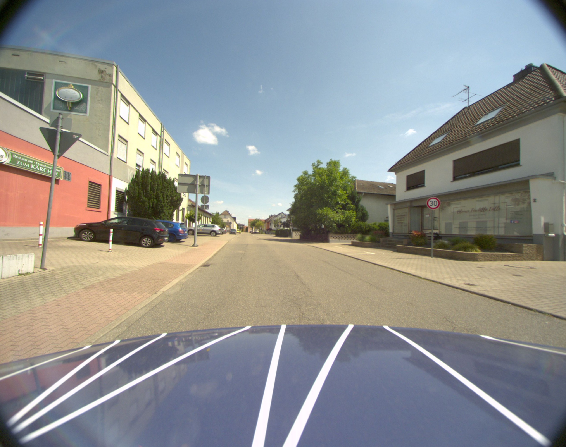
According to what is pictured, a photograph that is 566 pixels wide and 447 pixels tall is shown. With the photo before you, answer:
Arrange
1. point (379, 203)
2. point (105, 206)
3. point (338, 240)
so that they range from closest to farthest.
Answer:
1. point (105, 206)
2. point (338, 240)
3. point (379, 203)

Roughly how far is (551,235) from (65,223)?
23.6 meters

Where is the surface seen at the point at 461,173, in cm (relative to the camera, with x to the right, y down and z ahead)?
(1210, -353, 1356)

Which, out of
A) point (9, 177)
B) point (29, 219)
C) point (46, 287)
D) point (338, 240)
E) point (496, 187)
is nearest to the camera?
point (46, 287)

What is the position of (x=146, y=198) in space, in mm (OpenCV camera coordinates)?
(-10042, -1955, 14535)

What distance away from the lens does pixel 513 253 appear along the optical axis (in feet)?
30.2

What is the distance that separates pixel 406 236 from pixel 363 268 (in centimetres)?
1159

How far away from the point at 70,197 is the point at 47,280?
8139mm

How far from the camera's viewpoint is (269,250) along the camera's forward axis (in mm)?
13878

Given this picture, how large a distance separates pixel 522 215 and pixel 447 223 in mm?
3769

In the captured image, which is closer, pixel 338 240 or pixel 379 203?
pixel 338 240

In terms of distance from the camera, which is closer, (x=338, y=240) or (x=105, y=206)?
(x=105, y=206)

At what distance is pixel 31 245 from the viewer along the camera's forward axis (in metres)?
7.79

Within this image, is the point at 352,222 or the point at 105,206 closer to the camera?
the point at 105,206

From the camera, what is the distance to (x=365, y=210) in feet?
79.6

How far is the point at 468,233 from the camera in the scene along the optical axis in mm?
12443

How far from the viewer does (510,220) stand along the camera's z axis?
1047cm

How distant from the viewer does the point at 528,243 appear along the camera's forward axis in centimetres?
979

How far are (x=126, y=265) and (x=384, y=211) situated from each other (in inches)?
1072

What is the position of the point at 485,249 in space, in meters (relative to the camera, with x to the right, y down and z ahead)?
(9.57, 1.12, 9.46)

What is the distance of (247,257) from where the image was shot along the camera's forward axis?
1062 centimetres

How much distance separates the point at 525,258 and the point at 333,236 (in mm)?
13705

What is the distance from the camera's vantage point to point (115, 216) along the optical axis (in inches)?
543
